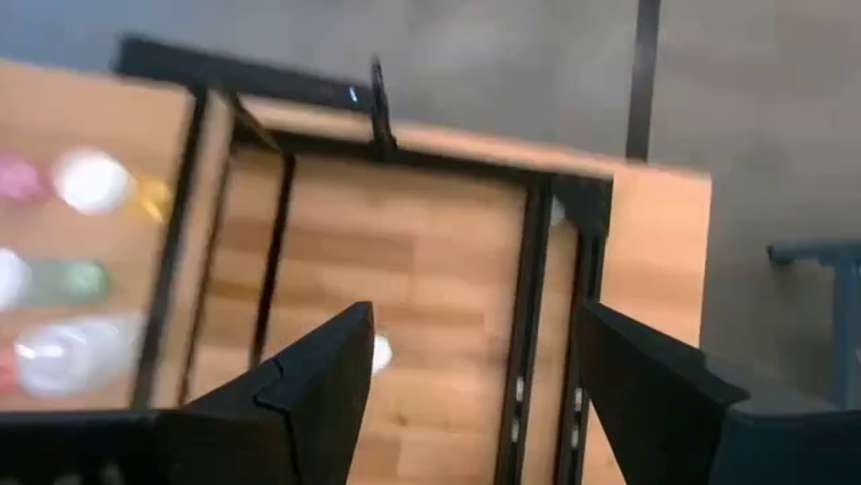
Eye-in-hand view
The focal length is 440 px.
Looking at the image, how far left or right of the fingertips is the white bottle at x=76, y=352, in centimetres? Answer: left by 18.8 cm
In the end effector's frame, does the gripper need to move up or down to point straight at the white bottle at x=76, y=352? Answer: down
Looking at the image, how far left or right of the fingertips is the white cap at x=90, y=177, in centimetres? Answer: left by 19.6 cm
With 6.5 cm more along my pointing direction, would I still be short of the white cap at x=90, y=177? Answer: yes
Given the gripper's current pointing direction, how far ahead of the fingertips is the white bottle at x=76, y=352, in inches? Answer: 3.2 in
